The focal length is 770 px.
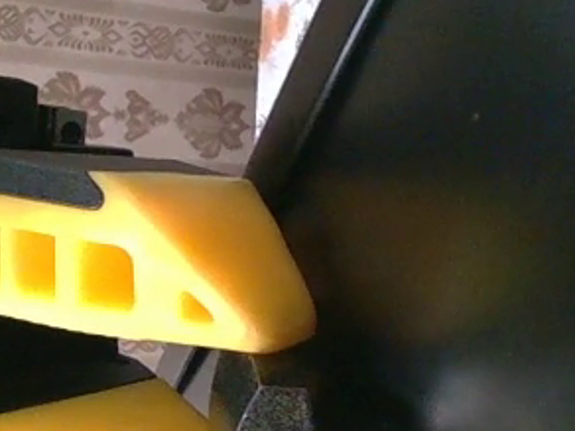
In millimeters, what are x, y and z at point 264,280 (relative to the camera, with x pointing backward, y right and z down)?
(-125, -4, 11)

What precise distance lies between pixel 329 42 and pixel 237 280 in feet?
0.131

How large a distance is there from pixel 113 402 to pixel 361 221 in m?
0.074

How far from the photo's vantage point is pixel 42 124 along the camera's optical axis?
17.8 cm

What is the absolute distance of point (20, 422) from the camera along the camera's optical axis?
0.473ft

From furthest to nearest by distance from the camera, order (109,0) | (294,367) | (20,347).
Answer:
(109,0)
(20,347)
(294,367)

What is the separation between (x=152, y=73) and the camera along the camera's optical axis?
751 mm

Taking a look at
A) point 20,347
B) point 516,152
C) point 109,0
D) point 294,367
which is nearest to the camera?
point 516,152

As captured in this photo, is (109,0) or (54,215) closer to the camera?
(54,215)

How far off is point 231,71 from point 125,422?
0.655 meters

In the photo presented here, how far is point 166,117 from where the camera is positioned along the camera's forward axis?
0.757 m

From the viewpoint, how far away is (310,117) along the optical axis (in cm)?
12.7

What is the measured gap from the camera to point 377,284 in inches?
4.57

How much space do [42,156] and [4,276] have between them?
0.021m

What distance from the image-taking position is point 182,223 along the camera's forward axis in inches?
4.76

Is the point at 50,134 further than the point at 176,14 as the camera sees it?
No

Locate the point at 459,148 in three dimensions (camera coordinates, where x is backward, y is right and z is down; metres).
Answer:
(-0.098, 0.022, -0.008)

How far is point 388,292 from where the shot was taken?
4.46 inches

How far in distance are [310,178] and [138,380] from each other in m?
0.076

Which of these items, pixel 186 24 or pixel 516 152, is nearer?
pixel 516 152

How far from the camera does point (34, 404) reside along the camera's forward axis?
0.508 feet

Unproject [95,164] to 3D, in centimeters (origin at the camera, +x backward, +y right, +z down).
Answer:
(-13.2, -3.2, -0.8)
